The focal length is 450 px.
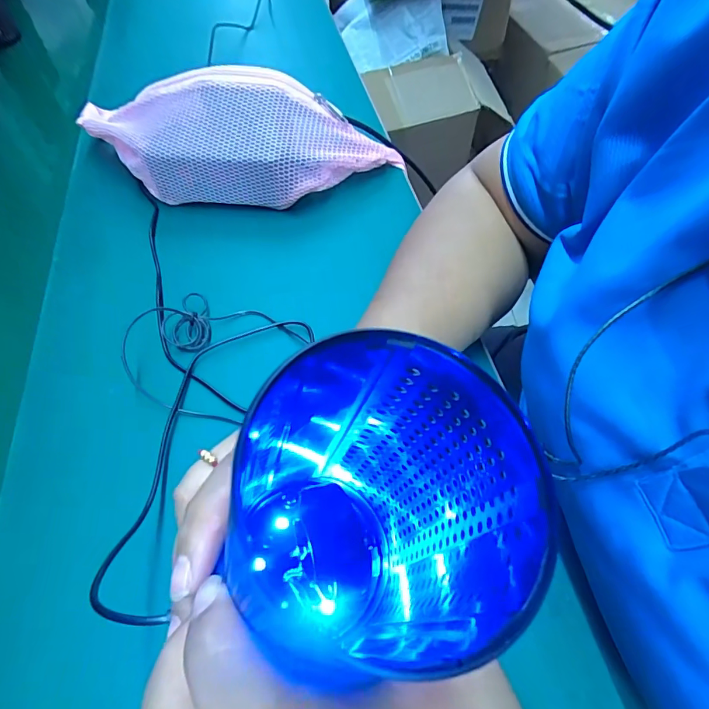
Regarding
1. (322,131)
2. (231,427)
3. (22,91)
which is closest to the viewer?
(231,427)

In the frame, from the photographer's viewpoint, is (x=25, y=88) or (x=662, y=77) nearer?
(x=662, y=77)

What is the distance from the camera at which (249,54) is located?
714 millimetres

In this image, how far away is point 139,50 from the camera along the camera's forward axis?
760 millimetres

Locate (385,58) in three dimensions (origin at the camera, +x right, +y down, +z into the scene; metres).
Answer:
(0.062, -0.585, 0.884)

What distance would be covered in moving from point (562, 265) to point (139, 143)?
389 mm

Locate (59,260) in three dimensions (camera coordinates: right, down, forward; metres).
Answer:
(-0.272, -0.086, 0.413)

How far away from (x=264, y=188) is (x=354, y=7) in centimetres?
67.9

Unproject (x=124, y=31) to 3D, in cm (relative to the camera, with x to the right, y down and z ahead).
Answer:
(-38.2, -53.6, 74.3)

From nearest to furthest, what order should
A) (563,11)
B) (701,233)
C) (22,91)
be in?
(701,233) < (22,91) < (563,11)

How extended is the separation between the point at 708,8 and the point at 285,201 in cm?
32.7

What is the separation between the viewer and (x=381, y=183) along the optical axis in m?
0.450

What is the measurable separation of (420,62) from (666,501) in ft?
3.112

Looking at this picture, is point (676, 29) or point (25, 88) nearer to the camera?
point (676, 29)

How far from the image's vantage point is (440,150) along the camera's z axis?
96.1 centimetres

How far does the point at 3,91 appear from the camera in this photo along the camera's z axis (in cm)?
70.2

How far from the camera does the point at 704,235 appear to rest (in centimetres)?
16.2

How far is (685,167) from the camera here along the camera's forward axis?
0.585ft

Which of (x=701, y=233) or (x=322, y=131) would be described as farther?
(x=322, y=131)

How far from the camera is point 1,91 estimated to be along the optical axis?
2.296 feet

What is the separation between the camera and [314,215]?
43.6 centimetres

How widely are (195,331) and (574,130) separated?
28.7 cm

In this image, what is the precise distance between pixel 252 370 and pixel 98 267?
0.195m
